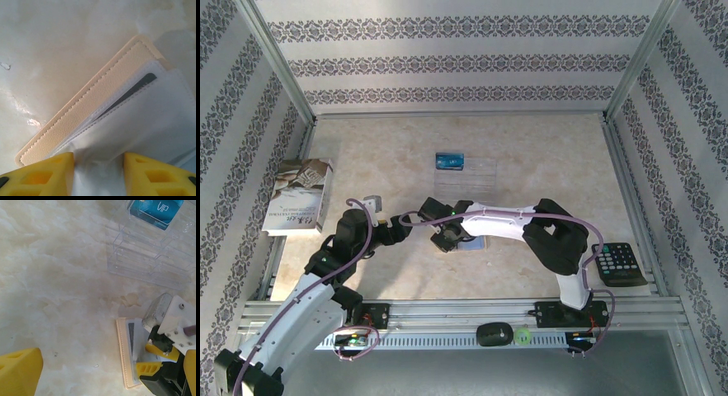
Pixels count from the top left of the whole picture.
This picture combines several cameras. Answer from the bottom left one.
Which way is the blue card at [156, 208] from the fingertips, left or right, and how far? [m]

0.072 m right

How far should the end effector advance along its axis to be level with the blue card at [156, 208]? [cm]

about 24.2 cm

